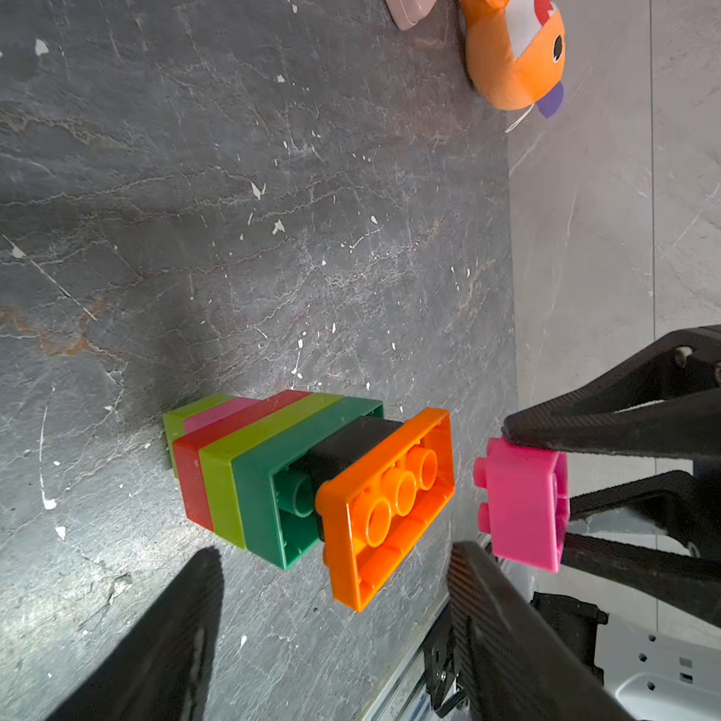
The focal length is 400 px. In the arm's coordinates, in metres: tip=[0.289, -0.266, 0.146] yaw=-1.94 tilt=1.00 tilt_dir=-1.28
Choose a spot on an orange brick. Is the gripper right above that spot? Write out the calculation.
Orange brick: pixel (393, 506)
Where the gripper would land: (105, 482)
Gap right in the image ≈ 0.027 m
Gap up in the image ≈ 0.007 m (measured in the arm's xy plane; from this camera angle, the point appears below the landing spot)
Image right, in the arm's axes = (cos(yaw), sin(yaw)) = (cos(-1.94), sin(-1.94)) = (-0.361, -0.933)
Image up, in the arm's axes = (-sin(yaw), cos(yaw)) = (0.933, -0.361)
Move = gap right × image right + gap up × image up = 0.027 × (-0.361, -0.933) + 0.007 × (0.933, -0.361) = (-0.003, -0.028) m
New position = tip + move = (0.289, -0.266) + (-0.003, -0.028) = (0.286, -0.294) m
Distance to move = √((-0.003)² + (-0.028)²) = 0.028 m
Lined up (within 0.02 m)? 0.028 ≥ 0.02, so no
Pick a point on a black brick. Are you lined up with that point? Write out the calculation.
Black brick: pixel (349, 446)
Where the gripper would land: (105, 482)
Gap right in the image ≈ 0.027 m
Gap up in the image ≈ 0.022 m
Image right, in the arm's axes = (cos(yaw), sin(yaw)) = (cos(-1.94), sin(-1.94)) = (-0.361, -0.933)
Image up, in the arm's axes = (-sin(yaw), cos(yaw)) = (0.933, -0.361)
Move = gap right × image right + gap up × image up = 0.027 × (-0.361, -0.933) + 0.022 × (0.933, -0.361) = (0.011, -0.033) m
New position = tip + move = (0.289, -0.266) + (0.011, -0.033) = (0.300, -0.299) m
Distance to move = √(0.011² + (-0.033)²) = 0.035 m
Lined up (within 0.02 m)? 0.035 ≥ 0.02, so no
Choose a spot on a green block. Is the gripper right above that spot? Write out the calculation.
Green block: pixel (261, 474)
Where the gripper would land: (105, 482)
Gap right in the image ≈ 0.004 m
Gap up in the image ≈ 0.017 m
Image right, in the arm's axes = (cos(yaw), sin(yaw)) = (cos(-1.94), sin(-1.94)) = (-0.361, -0.933)
Image up, in the arm's axes = (-sin(yaw), cos(yaw)) = (0.933, -0.361)
Move = gap right × image right + gap up × image up = 0.004 × (-0.361, -0.933) + 0.017 × (0.933, -0.361) = (0.014, -0.010) m
New position = tip + move = (0.289, -0.266) + (0.014, -0.010) = (0.303, -0.276) m
Distance to move = √(0.014² + (-0.010)²) = 0.017 m
Lined up (within 0.02 m)? 0.017 < 0.02, so yes
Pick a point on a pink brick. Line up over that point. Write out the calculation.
Pink brick: pixel (525, 504)
Where the gripper would land: (105, 482)
Gap right in the image ≈ 0.057 m
Gap up in the image ≈ 0.007 m (measured in the arm's xy plane; from this camera angle, the point appears below the landing spot)
Image right, in the arm's axes = (cos(yaw), sin(yaw)) = (cos(-1.94), sin(-1.94)) = (-0.361, -0.933)
Image up, in the arm's axes = (-sin(yaw), cos(yaw)) = (0.933, -0.361)
Move = gap right × image right + gap up × image up = 0.057 × (-0.361, -0.933) + 0.007 × (0.933, -0.361) = (-0.014, -0.056) m
New position = tip + move = (0.289, -0.266) + (-0.014, -0.056) = (0.275, -0.322) m
Distance to move = √((-0.014)² + (-0.056)²) = 0.058 m
Lined up before moving (within 0.02 m)? 0.058 ≥ 0.02, so no
